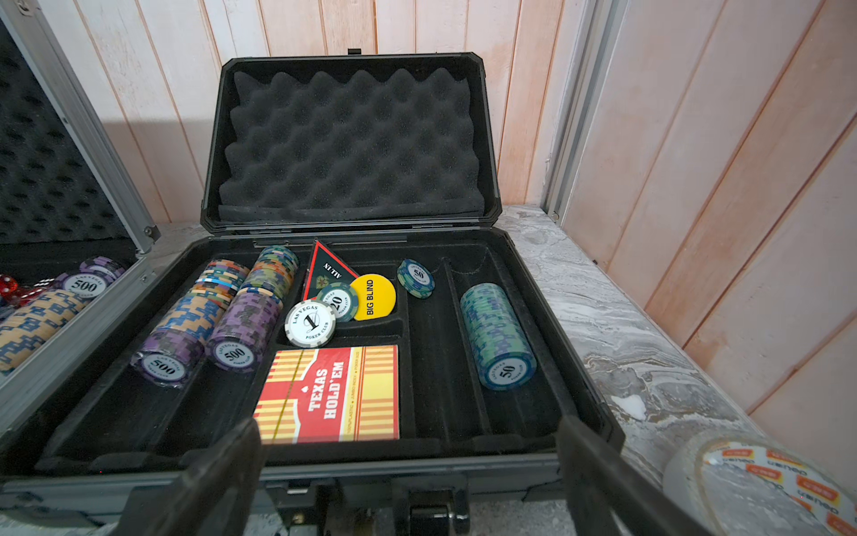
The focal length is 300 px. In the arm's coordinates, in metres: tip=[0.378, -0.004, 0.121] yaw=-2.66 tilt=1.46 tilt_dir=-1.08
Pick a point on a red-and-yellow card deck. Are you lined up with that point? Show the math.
Red-and-yellow card deck: at (334, 394)
Where the gripper would land if lowered straight down: (418, 532)
Error right in the image ≈ -0.056 m
Error up in the image ≈ 0.072 m
Image right, in the arm's axes = (cos(yaw), sin(yaw)) = (cos(-2.66), sin(-2.66)) = (-0.886, -0.463)
Image up, in the arm's axes = (-sin(yaw), cos(yaw)) = (0.463, -0.886)
Move = error right × image right + error up × image up = -0.056 × (-0.886, -0.463) + 0.072 × (0.463, -0.886) = (0.083, -0.038) m
Target = tip + move = (0.378, -0.004) + (0.083, -0.038) = (0.461, -0.042) m
Length of the move = √(0.083² + (-0.038)²) = 0.091 m
Lined up (within 0.02 m)? 0.091 ≥ 0.02, so no
